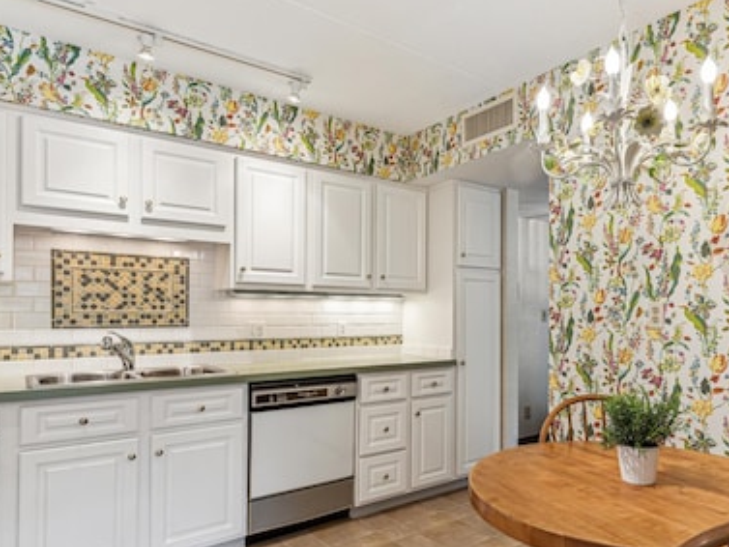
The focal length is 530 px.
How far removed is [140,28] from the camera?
281 cm

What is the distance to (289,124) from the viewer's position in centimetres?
373

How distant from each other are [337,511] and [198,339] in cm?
137

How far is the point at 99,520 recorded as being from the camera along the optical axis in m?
2.56

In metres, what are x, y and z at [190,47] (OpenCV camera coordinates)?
(-0.85, -1.14, 2.97)

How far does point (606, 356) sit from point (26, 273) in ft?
9.80

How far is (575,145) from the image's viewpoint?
169 cm

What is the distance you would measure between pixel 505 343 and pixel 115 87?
117 inches

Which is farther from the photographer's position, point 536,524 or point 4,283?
point 4,283

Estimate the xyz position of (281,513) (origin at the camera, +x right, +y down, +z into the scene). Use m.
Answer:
(-0.45, 1.37, 3.02)

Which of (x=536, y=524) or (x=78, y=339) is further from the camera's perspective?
(x=78, y=339)

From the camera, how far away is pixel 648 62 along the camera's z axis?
2394mm

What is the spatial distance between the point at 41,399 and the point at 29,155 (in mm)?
1159

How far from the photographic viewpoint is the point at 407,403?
11.5 ft

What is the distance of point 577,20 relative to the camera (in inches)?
96.2

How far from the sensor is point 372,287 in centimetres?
379

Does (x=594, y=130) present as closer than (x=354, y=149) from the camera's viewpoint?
Yes

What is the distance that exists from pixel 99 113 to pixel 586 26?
8.42 feet

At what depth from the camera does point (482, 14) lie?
2.48 metres

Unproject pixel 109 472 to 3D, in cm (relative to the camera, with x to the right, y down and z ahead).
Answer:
(-115, 93, 260)

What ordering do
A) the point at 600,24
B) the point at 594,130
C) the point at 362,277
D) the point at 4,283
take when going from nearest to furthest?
the point at 594,130 → the point at 600,24 → the point at 4,283 → the point at 362,277

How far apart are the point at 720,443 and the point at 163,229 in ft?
9.73

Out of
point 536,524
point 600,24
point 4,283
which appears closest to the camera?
point 536,524
